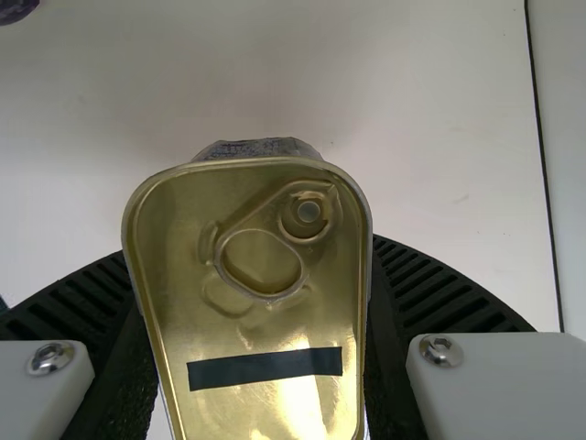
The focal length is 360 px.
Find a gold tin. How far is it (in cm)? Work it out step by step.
Pixel: (247, 251)
Edge pixels: (137, 297), (367, 297)
Span in the image = 367 - 137 = 230 px
Actual span ≈ 5.3 cm
Distance from the camera = focal length × actual span / span in the image = 360 × 5.3 / 230 = 8.3 cm
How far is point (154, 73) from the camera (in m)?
0.166
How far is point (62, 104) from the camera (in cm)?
16.5
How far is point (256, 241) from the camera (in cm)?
8.0
